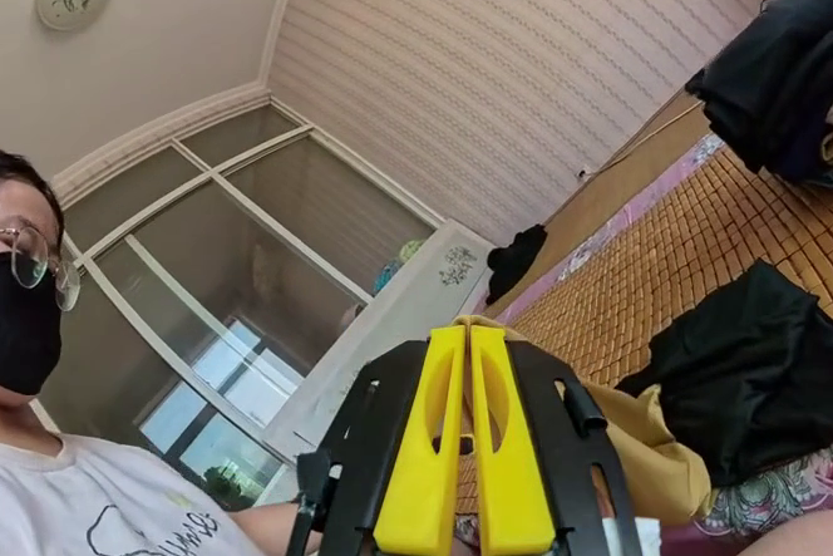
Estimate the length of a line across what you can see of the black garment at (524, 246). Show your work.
True size ≈ 40.6 cm
Opposite edges: (491, 280), (544, 227)
Apparent size = √((544 − 491)² + (280 − 227)²) = 75 px
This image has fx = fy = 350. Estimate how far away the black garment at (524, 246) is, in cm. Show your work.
Depth = focal length × true size ÷ apparent size = 350 × 40.6 ÷ 75 = 189.5 cm
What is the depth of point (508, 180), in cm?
198.1
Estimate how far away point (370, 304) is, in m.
1.72
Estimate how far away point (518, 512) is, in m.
0.06
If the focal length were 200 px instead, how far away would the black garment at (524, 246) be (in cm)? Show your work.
Depth = focal length × true size ÷ apparent size = 200 × 40.6 ÷ 75 = 108.3 cm
